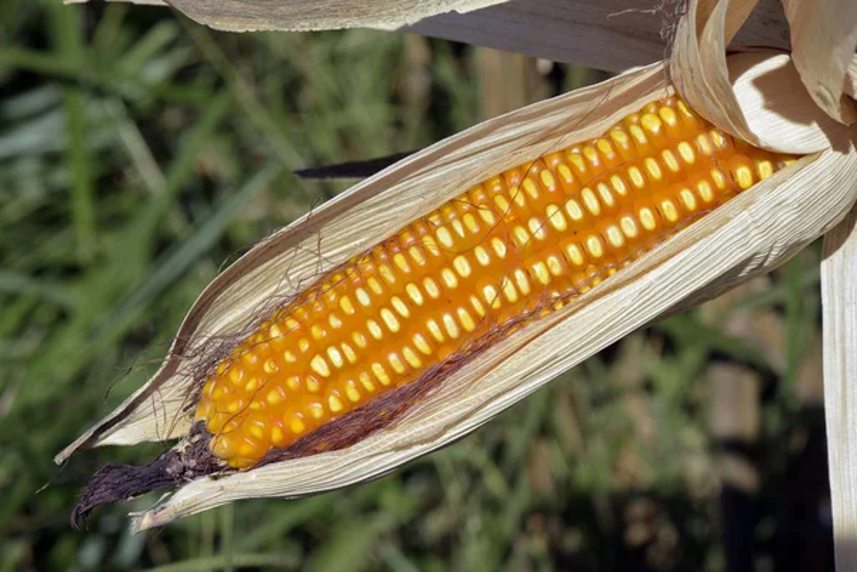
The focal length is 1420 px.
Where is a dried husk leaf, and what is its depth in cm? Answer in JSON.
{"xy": [360, 232], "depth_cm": 39.2}
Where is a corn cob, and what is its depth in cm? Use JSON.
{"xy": [470, 273], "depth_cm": 37.6}
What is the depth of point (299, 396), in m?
0.369
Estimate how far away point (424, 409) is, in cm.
36.8
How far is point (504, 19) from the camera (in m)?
0.403
